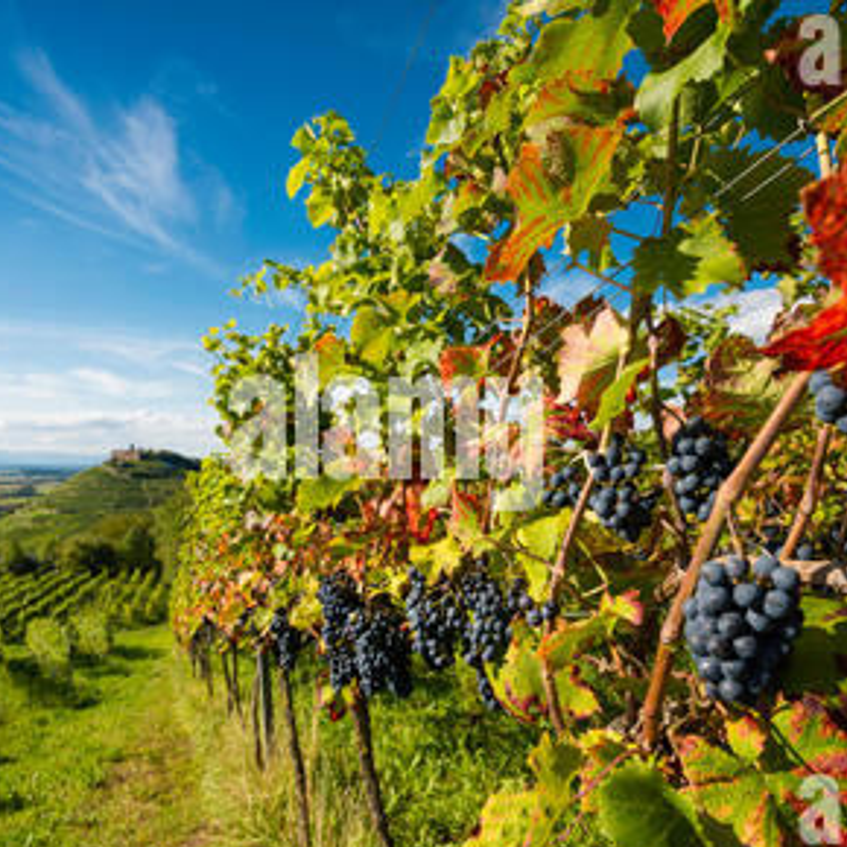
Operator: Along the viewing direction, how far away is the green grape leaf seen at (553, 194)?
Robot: 552 millimetres
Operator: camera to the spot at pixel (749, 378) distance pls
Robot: 526 millimetres
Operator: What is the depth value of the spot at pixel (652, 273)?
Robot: 530 millimetres
